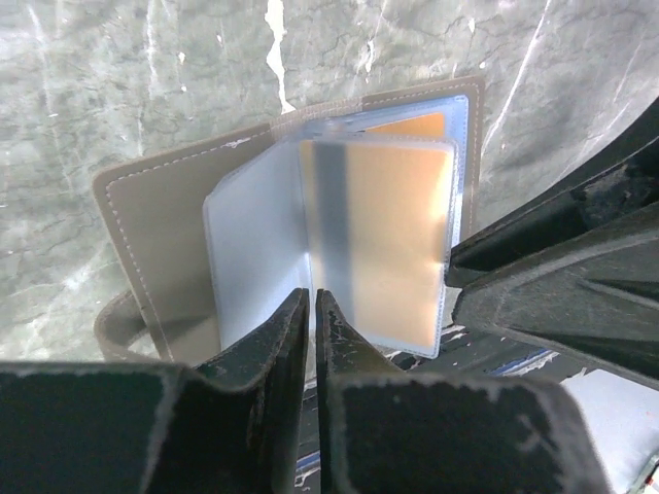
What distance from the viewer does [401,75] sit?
16.0 cm

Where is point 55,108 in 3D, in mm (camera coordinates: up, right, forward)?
(42, -81, 118)

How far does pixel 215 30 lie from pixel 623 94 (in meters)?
0.220

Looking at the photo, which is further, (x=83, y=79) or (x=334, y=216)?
(x=334, y=216)

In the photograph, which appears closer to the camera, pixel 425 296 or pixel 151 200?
pixel 151 200

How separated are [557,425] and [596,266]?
0.316ft

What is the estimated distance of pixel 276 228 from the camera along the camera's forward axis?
0.463ft

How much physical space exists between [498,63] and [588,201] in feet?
0.268

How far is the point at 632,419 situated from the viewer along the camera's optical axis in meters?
0.496

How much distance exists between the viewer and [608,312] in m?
0.116

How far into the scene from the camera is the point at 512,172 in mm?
211

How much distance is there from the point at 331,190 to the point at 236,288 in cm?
4.7

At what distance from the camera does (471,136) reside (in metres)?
0.188

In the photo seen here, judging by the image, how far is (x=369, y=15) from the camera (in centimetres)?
14.4

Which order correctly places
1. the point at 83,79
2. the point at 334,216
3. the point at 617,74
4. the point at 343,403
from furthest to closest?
the point at 617,74 > the point at 334,216 > the point at 83,79 > the point at 343,403

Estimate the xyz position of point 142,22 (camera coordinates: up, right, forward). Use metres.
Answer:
(0.067, -0.055, 0.118)

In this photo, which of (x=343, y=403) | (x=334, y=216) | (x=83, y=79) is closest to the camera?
(x=343, y=403)

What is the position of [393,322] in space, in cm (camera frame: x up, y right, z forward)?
(-2.9, 2.6, 16.3)

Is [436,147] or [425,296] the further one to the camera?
[425,296]

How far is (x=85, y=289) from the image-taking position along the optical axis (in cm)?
14.6

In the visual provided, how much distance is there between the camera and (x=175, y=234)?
126 mm

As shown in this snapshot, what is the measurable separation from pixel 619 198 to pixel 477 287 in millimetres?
58

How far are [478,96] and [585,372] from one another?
11.89 inches
